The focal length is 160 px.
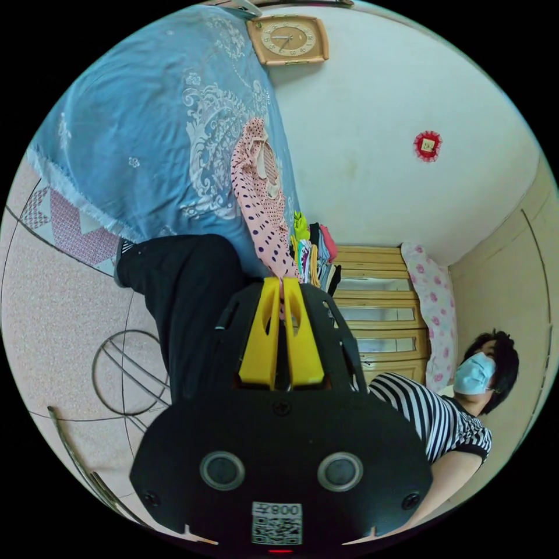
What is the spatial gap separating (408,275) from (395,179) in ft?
3.939

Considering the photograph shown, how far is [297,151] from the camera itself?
3.141 ft

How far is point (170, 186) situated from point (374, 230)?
6.585 ft

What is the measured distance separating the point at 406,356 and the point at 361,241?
4.929 feet

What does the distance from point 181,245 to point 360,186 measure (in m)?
1.451

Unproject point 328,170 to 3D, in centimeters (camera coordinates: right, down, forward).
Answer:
(37.1, -90.2, 108.5)

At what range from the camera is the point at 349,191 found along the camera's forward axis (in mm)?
1251

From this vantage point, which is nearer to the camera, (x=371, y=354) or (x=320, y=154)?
(x=320, y=154)

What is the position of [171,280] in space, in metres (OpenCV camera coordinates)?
(-0.236, -0.008, 0.304)

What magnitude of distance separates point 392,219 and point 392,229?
184mm

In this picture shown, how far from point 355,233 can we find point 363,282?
0.598 meters

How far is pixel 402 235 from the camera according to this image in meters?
1.653

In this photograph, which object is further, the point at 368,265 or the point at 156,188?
the point at 368,265

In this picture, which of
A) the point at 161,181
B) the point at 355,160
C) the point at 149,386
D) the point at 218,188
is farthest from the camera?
the point at 355,160

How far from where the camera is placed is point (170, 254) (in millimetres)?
324

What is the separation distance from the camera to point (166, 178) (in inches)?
7.81

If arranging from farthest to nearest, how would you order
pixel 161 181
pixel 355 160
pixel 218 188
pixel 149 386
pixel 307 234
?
pixel 307 234
pixel 355 160
pixel 149 386
pixel 218 188
pixel 161 181

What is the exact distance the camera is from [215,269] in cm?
33.2

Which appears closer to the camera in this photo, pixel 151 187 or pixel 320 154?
pixel 151 187

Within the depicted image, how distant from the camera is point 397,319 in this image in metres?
1.595

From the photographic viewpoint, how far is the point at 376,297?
1737mm

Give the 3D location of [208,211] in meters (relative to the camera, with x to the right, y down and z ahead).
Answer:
(-0.155, -0.154, 0.306)

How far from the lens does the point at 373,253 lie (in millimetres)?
1893
